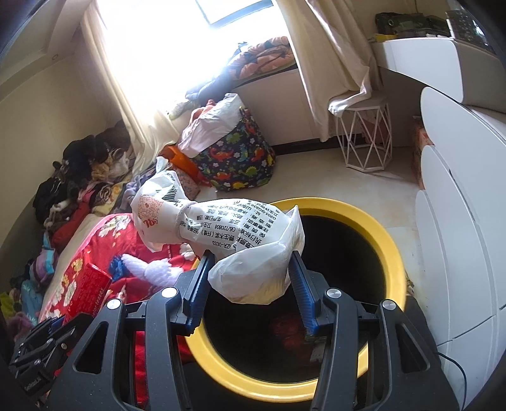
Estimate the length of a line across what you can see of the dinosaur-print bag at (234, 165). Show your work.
Actual size ≈ 49.6 cm
Edge pixels: (215, 186), (262, 135)
Size in the image = √((262 - 215)² + (186 - 135)²) = 69 px
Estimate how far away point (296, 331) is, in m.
0.33
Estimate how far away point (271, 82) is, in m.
1.12
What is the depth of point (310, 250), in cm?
31.5
